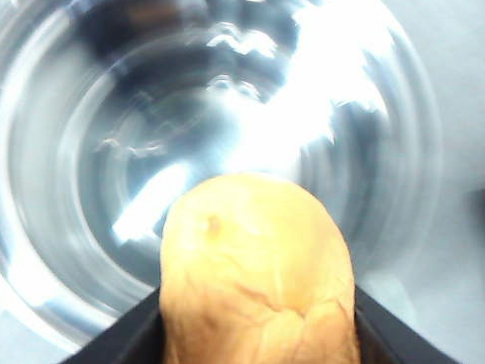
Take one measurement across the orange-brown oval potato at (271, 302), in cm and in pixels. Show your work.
Real size ~ 4.5 cm
Edges: (160, 302), (352, 302)
Size in the image = 352 - 160 = 192 px
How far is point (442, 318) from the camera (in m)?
0.37
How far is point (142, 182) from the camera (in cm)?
33.2
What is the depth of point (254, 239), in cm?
10.2
